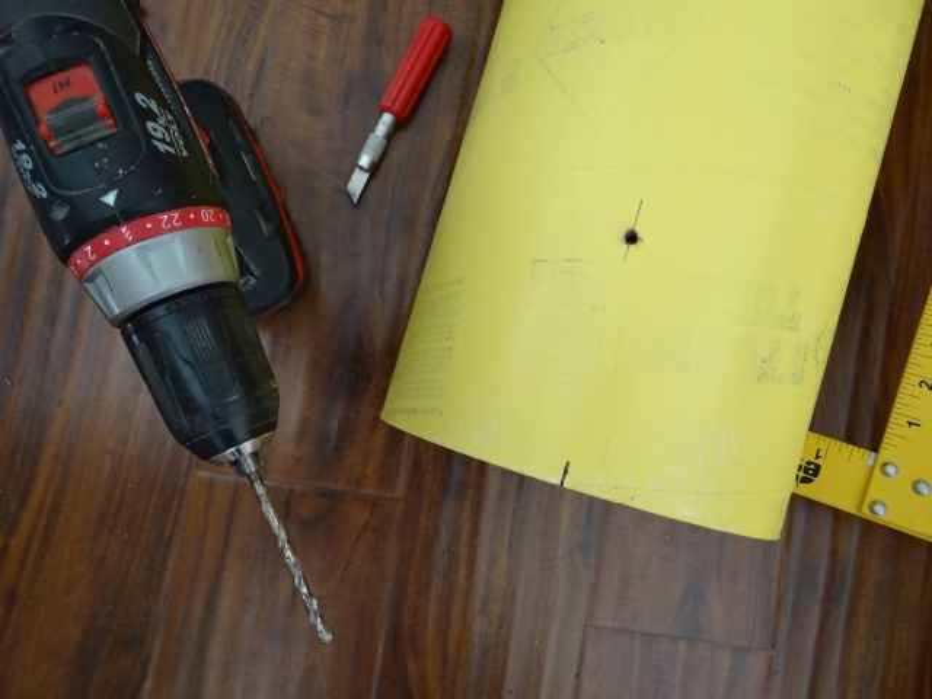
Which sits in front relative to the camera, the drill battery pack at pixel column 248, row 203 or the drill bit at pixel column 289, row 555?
The drill bit sits closer.
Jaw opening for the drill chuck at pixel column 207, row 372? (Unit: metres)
Around 0.044 m, I'd say.
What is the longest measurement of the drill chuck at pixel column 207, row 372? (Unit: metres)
That's around 0.069 m.
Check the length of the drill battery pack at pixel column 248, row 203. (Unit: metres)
0.113 m or so.
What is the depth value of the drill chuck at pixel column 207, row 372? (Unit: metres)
It's roughly 0.345 m from the lens.
